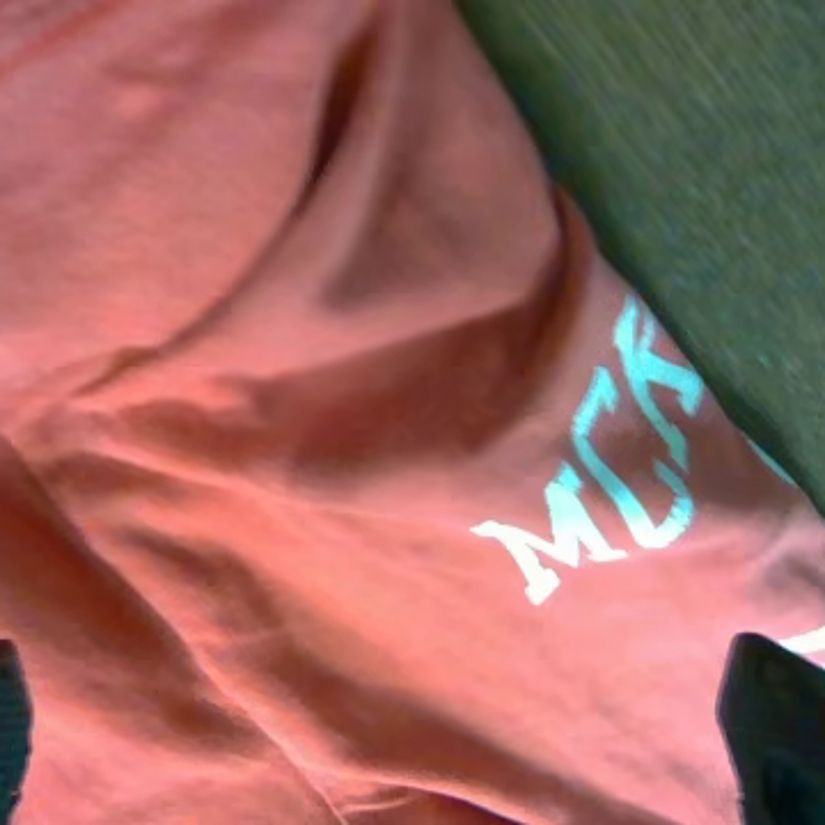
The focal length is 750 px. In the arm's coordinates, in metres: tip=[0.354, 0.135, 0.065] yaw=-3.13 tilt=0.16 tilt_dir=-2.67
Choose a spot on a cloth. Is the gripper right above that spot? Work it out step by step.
Cloth: at (218, 393)
Where the gripper would land: (328, 443)
Offset right in the picture ≈ -0.023 m
Offset up in the picture ≈ 0.012 m
Picture right, in the arm's axes = (cos(yaw), sin(yaw)) = (cos(-3.13), sin(-3.13)) = (-1.000, -0.012)
Picture up, in the arm's axes = (-sin(yaw), cos(yaw)) = (0.012, -1.000)
Move = offset right × picture right + offset up × picture up = -0.023 × (-1.000, -0.012) + 0.012 × (0.012, -1.000) = (0.023, -0.012) m
Goal = tip + move = (0.354, 0.135) + (0.023, -0.012) = (0.377, 0.123) m
Length of the move = √(0.023² + (-0.012)²) = 0.026 m
Lined up (within 0.02 m)? 0.026 ≥ 0.02, so no
